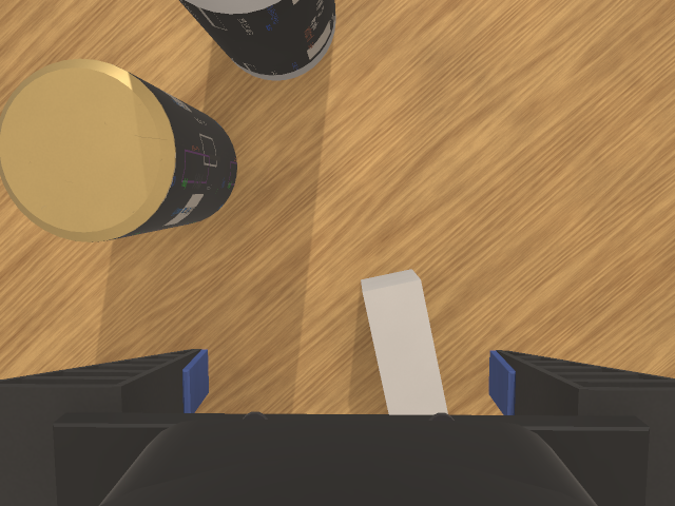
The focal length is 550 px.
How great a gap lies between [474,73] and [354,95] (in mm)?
68

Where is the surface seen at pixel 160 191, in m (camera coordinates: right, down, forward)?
(-0.064, -0.022, 0.201)

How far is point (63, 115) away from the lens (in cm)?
19.6

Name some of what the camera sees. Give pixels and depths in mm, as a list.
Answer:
- block (404, 344): 288 mm
- can (110, 154): 198 mm

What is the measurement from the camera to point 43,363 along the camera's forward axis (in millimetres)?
333

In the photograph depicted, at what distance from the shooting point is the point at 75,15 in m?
0.311

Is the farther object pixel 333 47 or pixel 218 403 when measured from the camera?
pixel 218 403

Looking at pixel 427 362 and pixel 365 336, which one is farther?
pixel 365 336

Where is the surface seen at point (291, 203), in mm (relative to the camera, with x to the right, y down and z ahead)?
(-27, -28, 320)

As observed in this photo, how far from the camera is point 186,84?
12.36 inches

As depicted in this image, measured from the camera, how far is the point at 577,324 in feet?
1.065

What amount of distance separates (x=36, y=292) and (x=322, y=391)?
18.0cm

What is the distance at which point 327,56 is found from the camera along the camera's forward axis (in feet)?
1.019

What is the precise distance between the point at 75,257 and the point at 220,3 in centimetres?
20.2

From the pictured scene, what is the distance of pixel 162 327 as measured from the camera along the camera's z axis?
0.330 m

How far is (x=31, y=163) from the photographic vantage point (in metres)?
0.199

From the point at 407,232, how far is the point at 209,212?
0.368 ft
